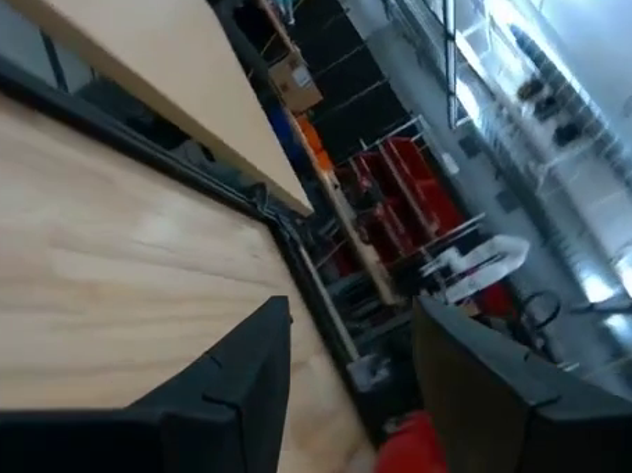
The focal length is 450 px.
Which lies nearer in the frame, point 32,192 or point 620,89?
point 32,192

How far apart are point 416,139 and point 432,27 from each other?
48.35 inches

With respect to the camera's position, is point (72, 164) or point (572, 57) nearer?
point (72, 164)

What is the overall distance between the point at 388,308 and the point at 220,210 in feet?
8.560

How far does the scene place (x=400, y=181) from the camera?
4.704 metres

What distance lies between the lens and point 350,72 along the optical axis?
493.9 centimetres

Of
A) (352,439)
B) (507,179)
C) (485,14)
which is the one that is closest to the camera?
(352,439)

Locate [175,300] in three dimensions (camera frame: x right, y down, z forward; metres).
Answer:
(-0.130, 0.059, 0.415)

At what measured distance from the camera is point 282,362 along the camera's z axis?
3.50 inches

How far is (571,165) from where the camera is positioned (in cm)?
409.2

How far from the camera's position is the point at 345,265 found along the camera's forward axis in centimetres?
365.9

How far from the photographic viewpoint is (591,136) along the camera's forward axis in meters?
3.663

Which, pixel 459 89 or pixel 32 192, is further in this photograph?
pixel 459 89

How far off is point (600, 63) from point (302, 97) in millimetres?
2338

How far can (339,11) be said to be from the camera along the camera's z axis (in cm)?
500.7

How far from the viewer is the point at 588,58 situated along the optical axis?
140.07 inches

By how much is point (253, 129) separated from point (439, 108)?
4.385m

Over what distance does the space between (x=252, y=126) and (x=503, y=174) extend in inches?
171.95

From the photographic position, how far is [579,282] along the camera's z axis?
175.17 inches

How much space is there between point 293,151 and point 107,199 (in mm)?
3113

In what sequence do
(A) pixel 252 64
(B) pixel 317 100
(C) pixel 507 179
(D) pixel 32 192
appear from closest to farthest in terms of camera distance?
1. (D) pixel 32 192
2. (B) pixel 317 100
3. (A) pixel 252 64
4. (C) pixel 507 179

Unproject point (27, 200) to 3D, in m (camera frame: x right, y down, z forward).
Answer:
(-0.200, -0.025, 0.309)

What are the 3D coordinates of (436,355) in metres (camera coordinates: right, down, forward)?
(0.023, 0.023, 0.087)
